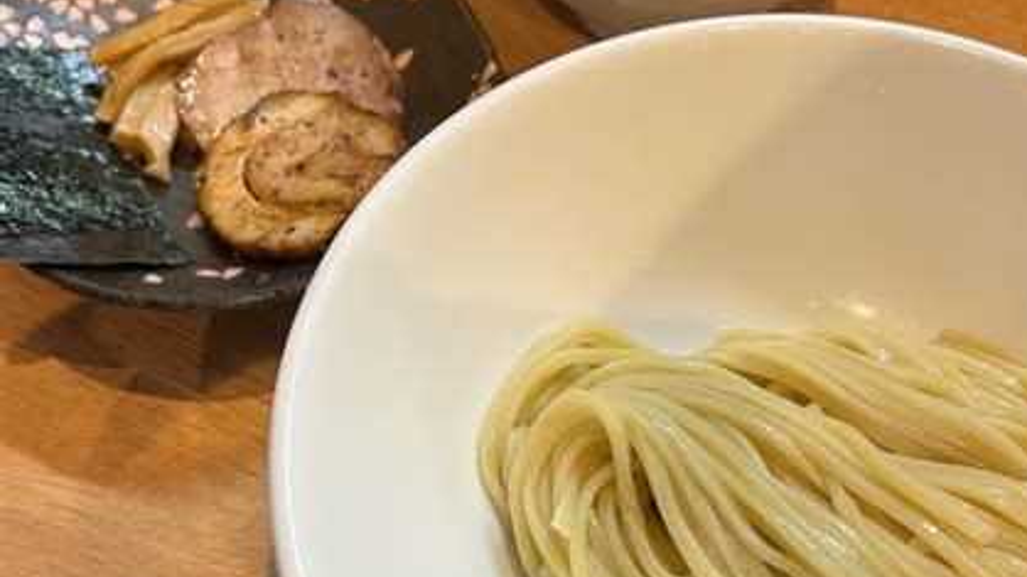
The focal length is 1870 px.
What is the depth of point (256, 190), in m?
0.624
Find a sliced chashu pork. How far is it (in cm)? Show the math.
Position in the image: (288, 67)
Endpoints: (178, 87), (386, 50)
Size in the image = sqrt((386 - 178)**2 + (87 - 50)**2) = 211 px
True size ~ 7.5 cm
Depth = focal length * true size / size in the image = 1870 * 7.5 / 211 = 66.5 cm
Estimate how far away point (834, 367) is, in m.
0.566
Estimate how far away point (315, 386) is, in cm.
50.7
